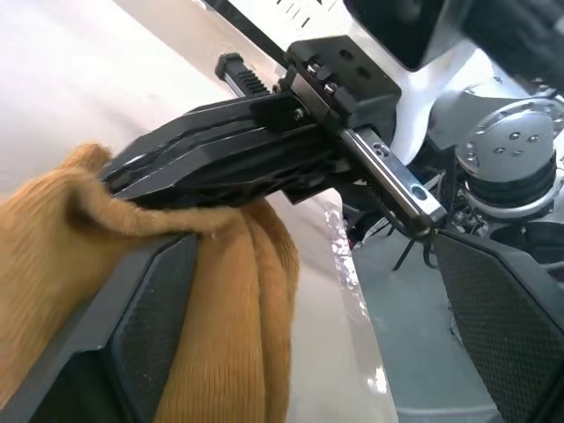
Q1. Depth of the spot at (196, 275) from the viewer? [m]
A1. 0.098

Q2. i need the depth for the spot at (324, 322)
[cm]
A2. 18.3

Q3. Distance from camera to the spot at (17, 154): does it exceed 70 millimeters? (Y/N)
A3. Y.

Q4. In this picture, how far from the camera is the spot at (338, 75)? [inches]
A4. 4.7

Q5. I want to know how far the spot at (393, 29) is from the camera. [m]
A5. 0.105

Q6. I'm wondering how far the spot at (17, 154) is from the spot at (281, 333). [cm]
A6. 10.6

